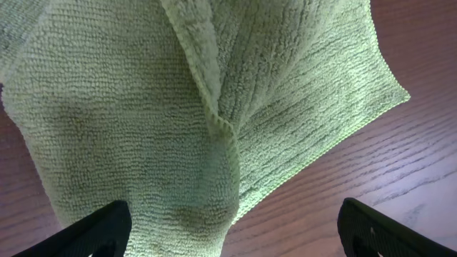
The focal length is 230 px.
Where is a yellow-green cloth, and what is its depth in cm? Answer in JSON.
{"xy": [180, 99], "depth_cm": 10.9}
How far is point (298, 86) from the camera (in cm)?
14.0
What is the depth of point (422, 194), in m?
0.193
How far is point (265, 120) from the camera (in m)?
0.137
